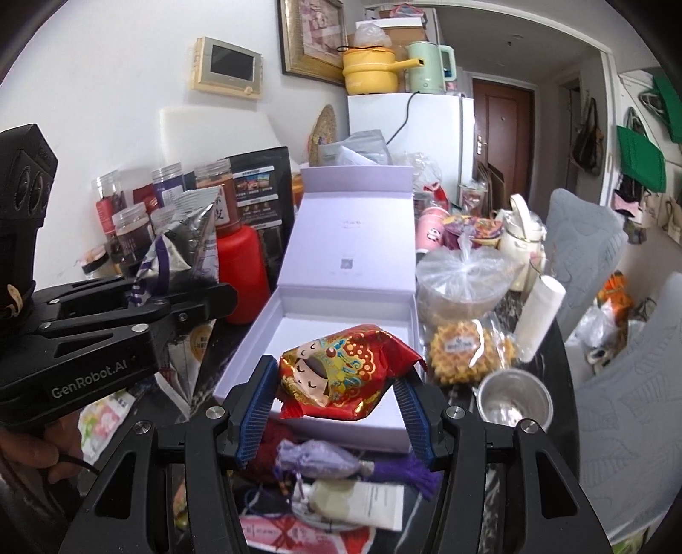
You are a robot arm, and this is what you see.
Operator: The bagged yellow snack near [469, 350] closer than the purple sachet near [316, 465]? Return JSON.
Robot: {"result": false}
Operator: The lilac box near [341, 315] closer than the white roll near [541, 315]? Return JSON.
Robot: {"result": false}
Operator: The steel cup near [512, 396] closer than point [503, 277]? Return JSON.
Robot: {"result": true}
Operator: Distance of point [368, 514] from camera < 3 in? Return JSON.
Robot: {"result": false}
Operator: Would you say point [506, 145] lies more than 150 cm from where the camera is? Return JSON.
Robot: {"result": true}
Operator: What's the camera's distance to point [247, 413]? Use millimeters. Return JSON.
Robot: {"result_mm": 77}
